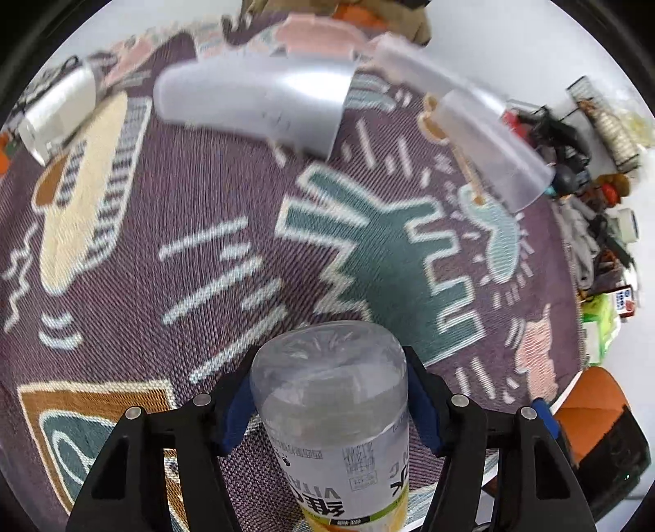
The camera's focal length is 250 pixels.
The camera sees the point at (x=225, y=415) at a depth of seven centimetres.
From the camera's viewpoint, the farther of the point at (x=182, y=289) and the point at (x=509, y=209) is the point at (x=509, y=209).
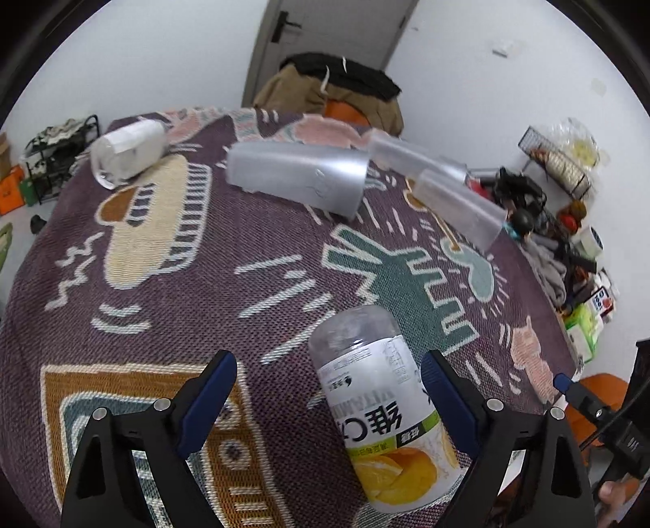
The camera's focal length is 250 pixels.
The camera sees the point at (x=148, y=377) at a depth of thirteen centimetres.
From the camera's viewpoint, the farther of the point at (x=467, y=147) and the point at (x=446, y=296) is the point at (x=467, y=147).
